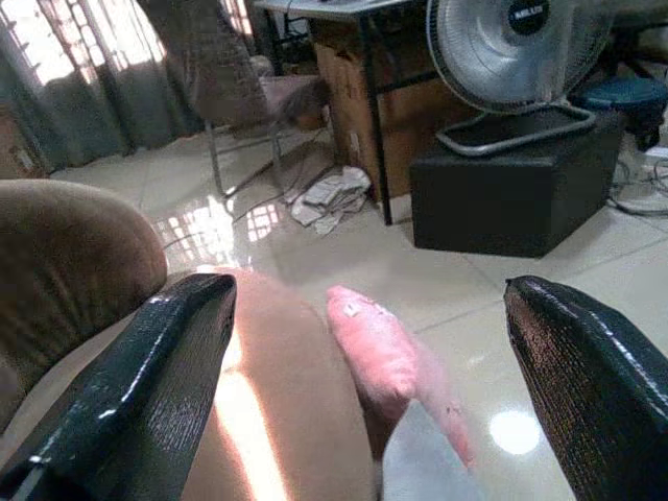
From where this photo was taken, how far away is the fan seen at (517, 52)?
102.8 cm.
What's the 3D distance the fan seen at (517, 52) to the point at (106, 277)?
102.8 cm.
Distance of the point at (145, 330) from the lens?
7.2 cm.
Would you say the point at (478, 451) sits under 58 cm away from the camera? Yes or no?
No.
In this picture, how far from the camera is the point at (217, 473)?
44.8 cm.
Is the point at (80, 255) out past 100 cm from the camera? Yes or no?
No.
